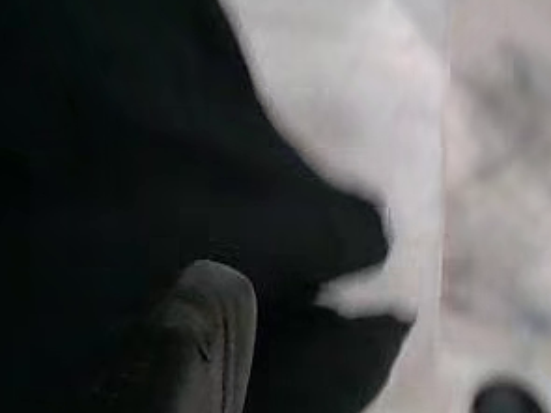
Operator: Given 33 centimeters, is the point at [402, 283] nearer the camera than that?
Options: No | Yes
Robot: No
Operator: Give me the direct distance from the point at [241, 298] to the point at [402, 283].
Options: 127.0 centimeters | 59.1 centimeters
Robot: 59.1 centimeters
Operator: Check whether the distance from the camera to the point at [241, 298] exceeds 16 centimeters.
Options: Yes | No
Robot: No
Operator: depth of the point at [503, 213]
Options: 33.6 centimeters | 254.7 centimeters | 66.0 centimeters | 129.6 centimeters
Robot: 66.0 centimeters
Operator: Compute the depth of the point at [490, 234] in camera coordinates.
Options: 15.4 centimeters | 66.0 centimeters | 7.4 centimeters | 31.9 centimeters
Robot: 66.0 centimeters
